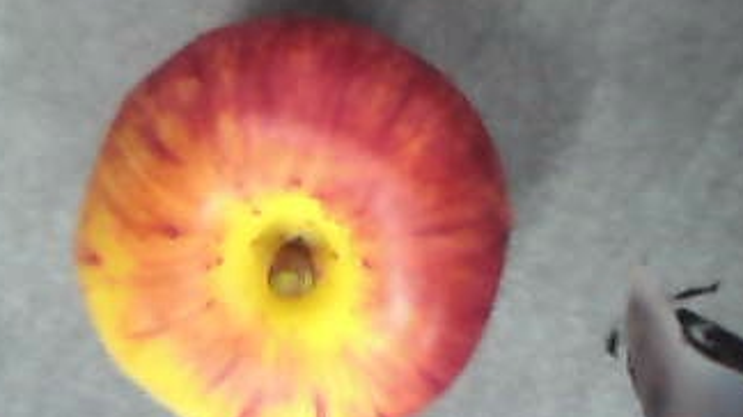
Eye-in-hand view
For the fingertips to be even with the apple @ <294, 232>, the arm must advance 0.9 in.
